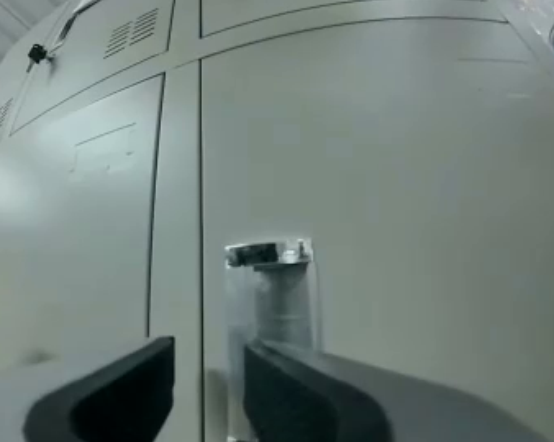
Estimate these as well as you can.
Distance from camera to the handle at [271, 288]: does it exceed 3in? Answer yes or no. yes
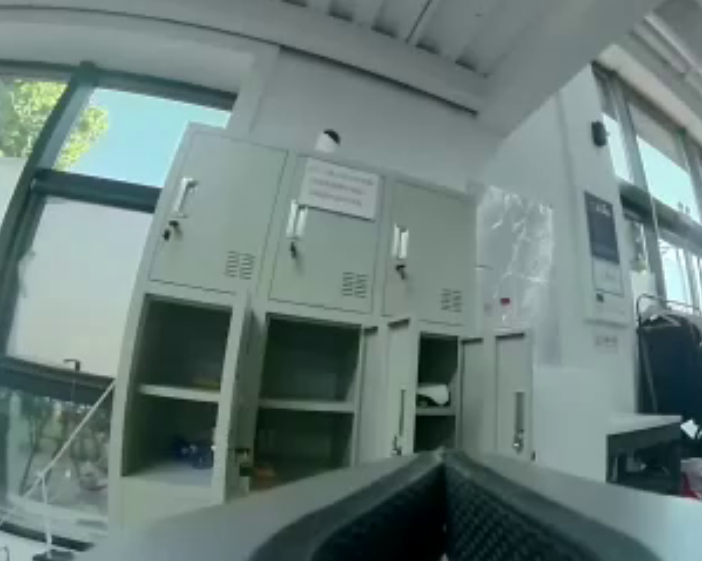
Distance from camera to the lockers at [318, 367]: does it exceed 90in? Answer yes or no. no
